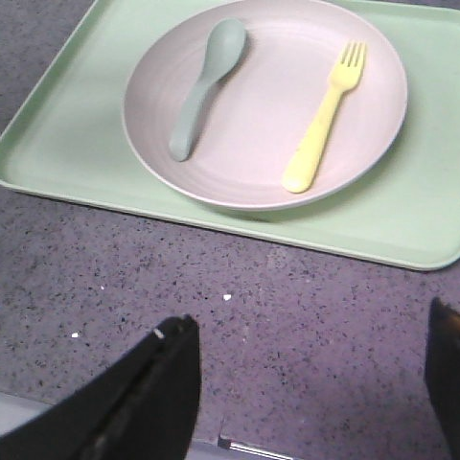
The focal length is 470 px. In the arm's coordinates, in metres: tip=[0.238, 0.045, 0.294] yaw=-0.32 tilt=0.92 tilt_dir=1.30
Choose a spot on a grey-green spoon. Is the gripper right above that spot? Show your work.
Grey-green spoon: pixel (225, 43)
Where the gripper would land: (336, 445)
Gap right in the picture ≈ -0.081 m
Gap up in the picture ≈ 0.330 m
Picture right, in the arm's axes = (cos(yaw), sin(yaw)) = (cos(-0.32), sin(-0.32)) = (0.949, -0.315)
Picture up, in the arm's axes = (-sin(yaw), cos(yaw)) = (0.315, 0.949)
Move = gap right · picture right + gap up · picture up = -0.081 · (0.949, -0.315) + 0.330 · (0.315, 0.949) = (0.027, 0.339) m
Target = tip + move = (0.238, 0.045) + (0.027, 0.339) = (0.265, 0.384) m
Length of the move = √(0.027² + 0.339²) = 0.340 m
Lined up (within 0.02 m)? 0.340 ≥ 0.02, so no
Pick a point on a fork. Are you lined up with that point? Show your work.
Fork: pixel (298, 176)
Where the gripper would land: (336, 445)
Gap right in the picture ≈ -0.017 m
Gap up in the picture ≈ 0.180 m
Picture right, in the arm's axes = (cos(yaw), sin(yaw)) = (cos(-0.32), sin(-0.32)) = (0.949, -0.315)
Picture up, in the arm's axes = (-sin(yaw), cos(yaw)) = (0.315, 0.949)
Move = gap right · picture right + gap up · picture up = -0.017 · (0.949, -0.315) + 0.180 · (0.315, 0.949) = (0.041, 0.176) m
Target = tip + move = (0.238, 0.045) + (0.041, 0.176) = (0.279, 0.221) m
Length of the move = √(0.041² + 0.176²) = 0.181 m
Lined up (within 0.02 m)? 0.181 ≥ 0.02, so no
